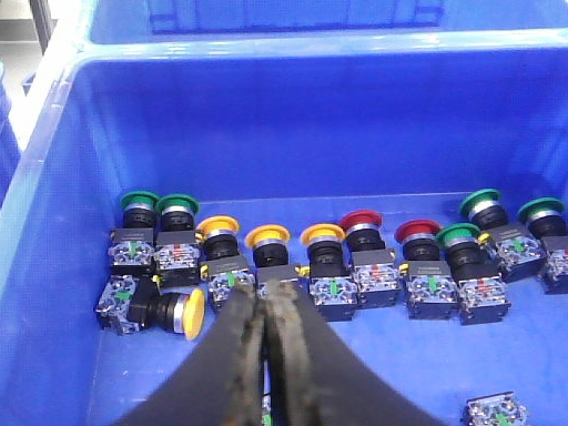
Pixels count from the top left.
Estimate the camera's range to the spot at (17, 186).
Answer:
305 millimetres
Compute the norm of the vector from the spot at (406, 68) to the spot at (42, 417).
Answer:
338 millimetres
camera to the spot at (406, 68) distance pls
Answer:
420 millimetres
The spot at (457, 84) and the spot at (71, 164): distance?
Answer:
298 millimetres
